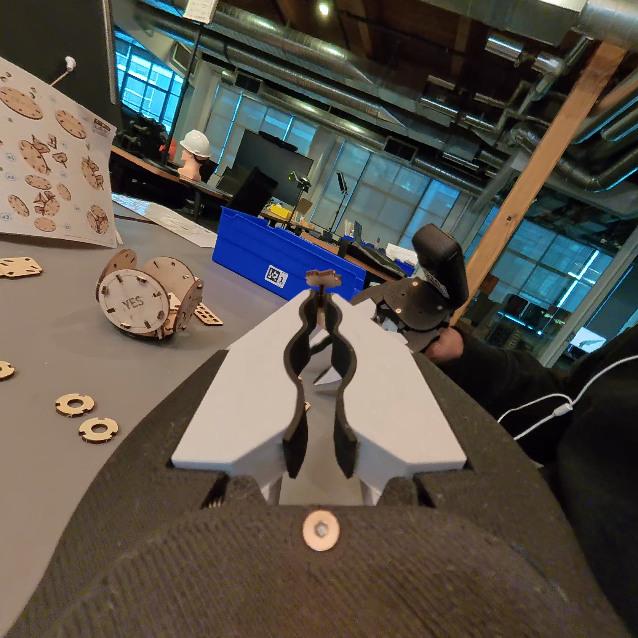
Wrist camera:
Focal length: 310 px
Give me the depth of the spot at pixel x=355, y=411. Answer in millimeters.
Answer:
75
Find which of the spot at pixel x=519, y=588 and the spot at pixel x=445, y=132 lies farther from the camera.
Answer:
spot at pixel x=445, y=132
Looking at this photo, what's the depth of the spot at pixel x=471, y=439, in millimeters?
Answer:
68
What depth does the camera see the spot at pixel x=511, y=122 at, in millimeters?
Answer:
3724
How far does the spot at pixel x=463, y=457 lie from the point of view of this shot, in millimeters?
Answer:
64
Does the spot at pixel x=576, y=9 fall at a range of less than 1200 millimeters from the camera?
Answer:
no
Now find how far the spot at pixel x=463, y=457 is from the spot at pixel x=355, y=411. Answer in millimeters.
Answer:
25
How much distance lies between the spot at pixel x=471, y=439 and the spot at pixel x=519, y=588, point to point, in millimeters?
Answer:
28
